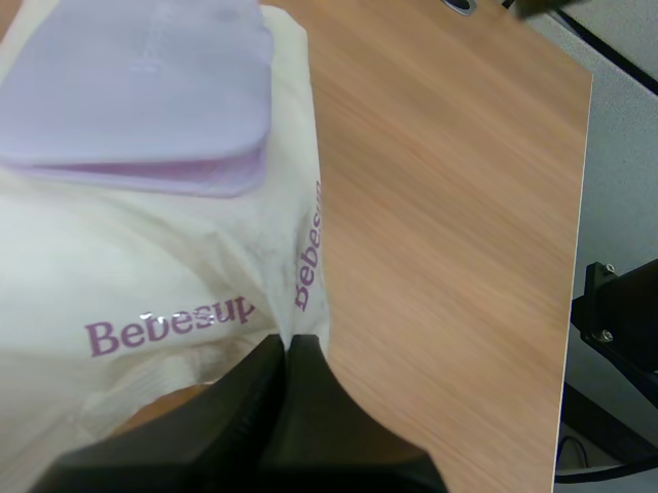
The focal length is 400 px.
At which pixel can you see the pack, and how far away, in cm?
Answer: (155, 298), 11.0 centimeters
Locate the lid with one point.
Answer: (133, 91)
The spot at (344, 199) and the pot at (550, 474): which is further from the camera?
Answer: Not found
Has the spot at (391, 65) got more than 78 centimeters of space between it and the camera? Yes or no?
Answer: No
